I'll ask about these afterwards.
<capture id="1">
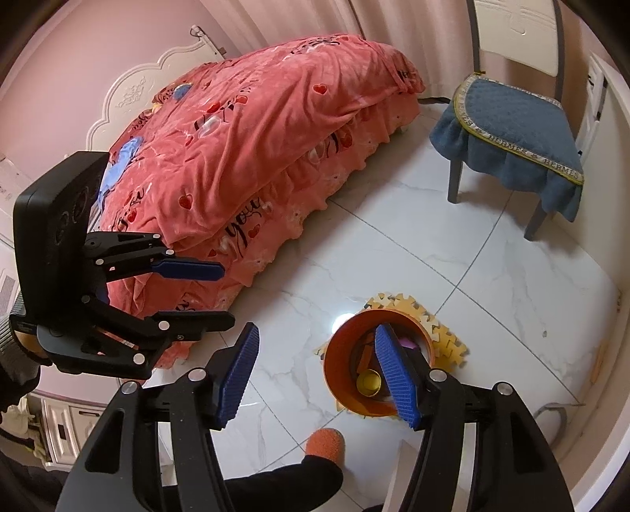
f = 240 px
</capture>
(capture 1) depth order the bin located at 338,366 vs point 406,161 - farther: point 406,161
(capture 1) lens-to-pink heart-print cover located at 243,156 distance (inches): 24.1
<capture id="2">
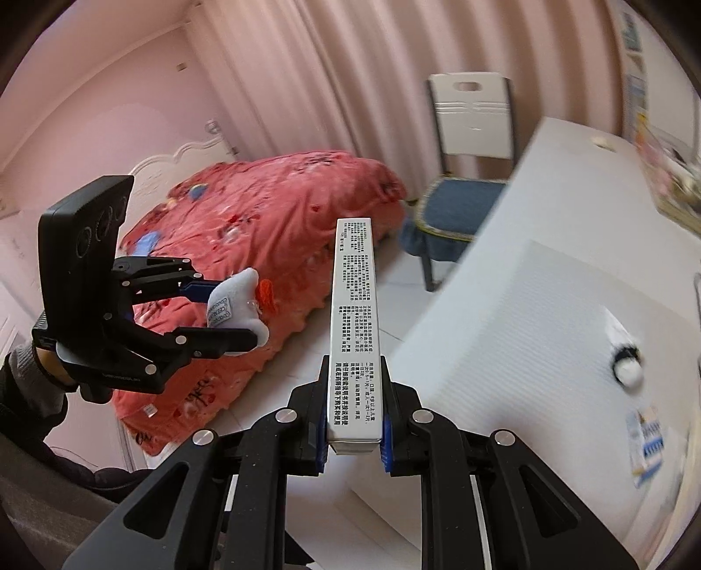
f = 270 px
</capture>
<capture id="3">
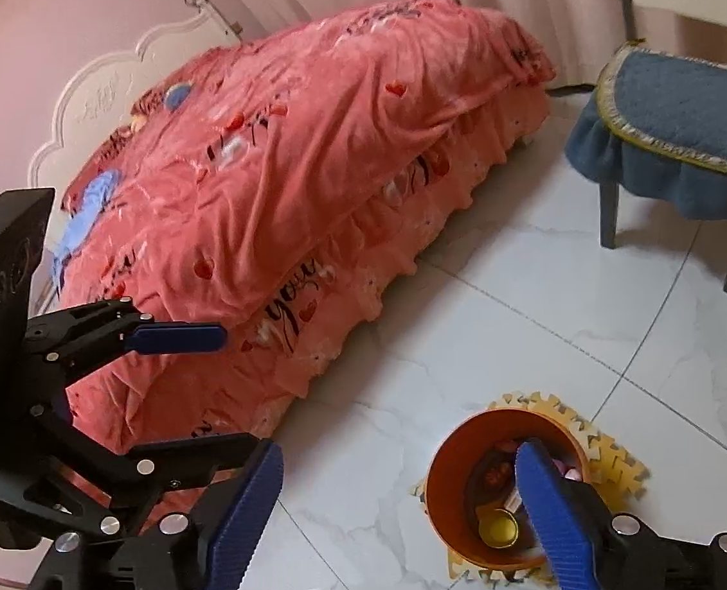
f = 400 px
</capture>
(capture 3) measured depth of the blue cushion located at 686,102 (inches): 19.7
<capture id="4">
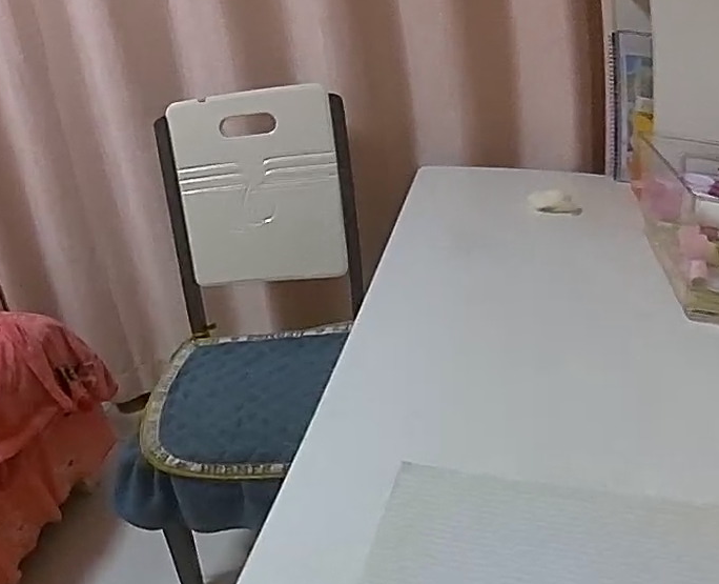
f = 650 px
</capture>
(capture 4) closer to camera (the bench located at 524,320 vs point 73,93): bench located at 524,320
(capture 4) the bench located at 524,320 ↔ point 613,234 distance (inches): 12.8
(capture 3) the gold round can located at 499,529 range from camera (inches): 22.5
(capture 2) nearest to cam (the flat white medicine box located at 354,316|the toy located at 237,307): flat white medicine box
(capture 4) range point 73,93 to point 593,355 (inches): 51.9
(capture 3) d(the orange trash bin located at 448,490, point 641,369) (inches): 20.0
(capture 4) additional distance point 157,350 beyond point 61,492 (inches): 16.8
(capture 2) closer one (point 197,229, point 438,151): point 438,151
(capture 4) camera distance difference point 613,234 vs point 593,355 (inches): 11.4
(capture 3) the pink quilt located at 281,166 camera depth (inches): 29.1
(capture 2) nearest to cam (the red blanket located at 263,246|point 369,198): red blanket located at 263,246
